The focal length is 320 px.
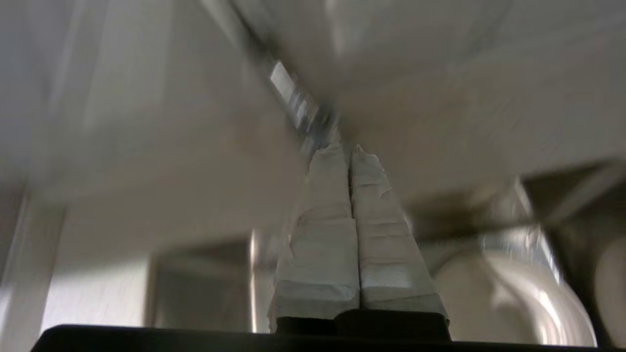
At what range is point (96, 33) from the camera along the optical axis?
23.0 centimetres

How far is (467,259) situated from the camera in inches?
17.55

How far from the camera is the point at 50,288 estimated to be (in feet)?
1.268

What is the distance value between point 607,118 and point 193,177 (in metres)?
0.406

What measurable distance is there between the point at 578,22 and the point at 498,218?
0.263m

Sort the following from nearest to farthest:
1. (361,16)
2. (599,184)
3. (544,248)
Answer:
(361,16) < (599,184) < (544,248)

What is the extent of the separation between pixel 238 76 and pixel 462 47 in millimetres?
194

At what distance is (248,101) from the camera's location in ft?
1.022

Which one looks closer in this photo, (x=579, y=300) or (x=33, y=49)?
(x=33, y=49)

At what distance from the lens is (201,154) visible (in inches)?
14.56

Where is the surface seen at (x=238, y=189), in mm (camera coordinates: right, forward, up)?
(-84, 349, -13)

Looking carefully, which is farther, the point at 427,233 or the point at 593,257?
the point at 427,233

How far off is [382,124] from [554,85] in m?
0.155

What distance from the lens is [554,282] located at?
15.71 inches

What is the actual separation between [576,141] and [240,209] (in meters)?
0.318

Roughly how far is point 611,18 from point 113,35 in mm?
387

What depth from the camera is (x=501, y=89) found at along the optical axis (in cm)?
29.5

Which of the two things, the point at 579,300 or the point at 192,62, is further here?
the point at 579,300

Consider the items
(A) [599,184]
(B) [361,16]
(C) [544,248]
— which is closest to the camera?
(B) [361,16]

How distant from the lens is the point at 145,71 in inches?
10.48

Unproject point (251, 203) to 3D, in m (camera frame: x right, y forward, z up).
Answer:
(-0.067, 0.340, -0.027)

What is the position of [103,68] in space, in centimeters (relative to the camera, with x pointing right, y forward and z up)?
(-17.5, 26.0, 9.0)

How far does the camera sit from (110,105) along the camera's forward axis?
30.1 cm
